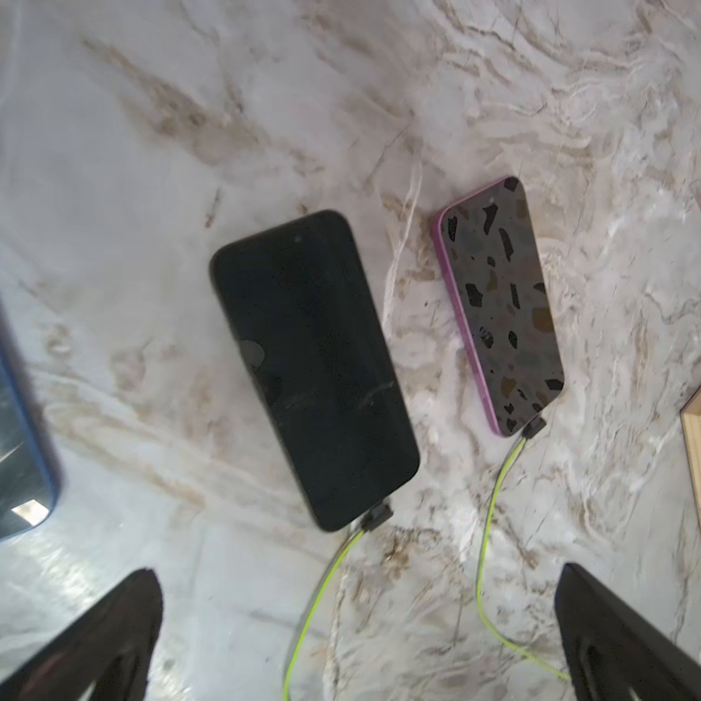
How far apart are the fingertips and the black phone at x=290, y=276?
13.0 centimeters.

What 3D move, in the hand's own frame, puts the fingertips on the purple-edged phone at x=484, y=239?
7.4 centimeters right, 4.5 centimeters up, 17.6 centimeters forward.

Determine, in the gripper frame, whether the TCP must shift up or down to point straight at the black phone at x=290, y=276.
Up.

